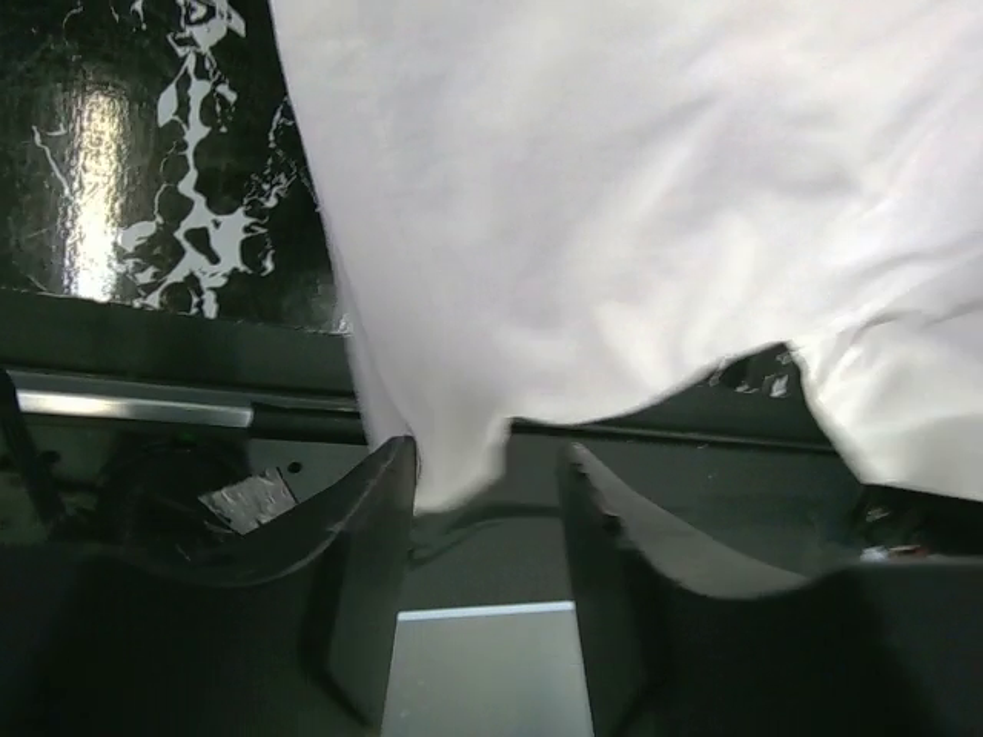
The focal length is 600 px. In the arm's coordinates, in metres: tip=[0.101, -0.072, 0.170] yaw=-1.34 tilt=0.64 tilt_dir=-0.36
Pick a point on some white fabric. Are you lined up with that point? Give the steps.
White fabric: pixel (589, 200)
Going straight down, the gripper lands at: (361, 307)
Offset right in the image ~ 0.122 m
Offset up in the image ~ 0.048 m
Image right, in the arm's axes = (cos(yaw), sin(yaw)) = (cos(-1.34), sin(-1.34)) = (0.229, -0.973)
Image up, in the arm's axes = (-sin(yaw), cos(yaw)) = (0.973, 0.229)
Move = offset right * image right + offset up * image up = 0.122 * (0.229, -0.973) + 0.048 * (0.973, 0.229) = (0.075, -0.108) m
New position = tip + move = (0.101, -0.072) + (0.075, -0.108) = (0.176, -0.180) m
Length of the move = sqrt(0.075**2 + (-0.108)**2) = 0.131 m
Lined up (within 0.02 m)? 0.131 >= 0.02, so no
